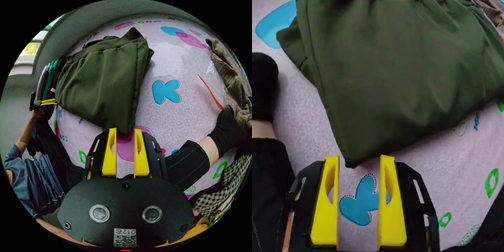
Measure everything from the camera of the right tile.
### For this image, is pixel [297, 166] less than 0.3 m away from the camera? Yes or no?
Yes

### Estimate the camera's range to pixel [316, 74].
Pixel [316, 74] sits about 192 mm away.

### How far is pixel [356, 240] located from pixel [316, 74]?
318 mm

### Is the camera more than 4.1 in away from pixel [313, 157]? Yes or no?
Yes

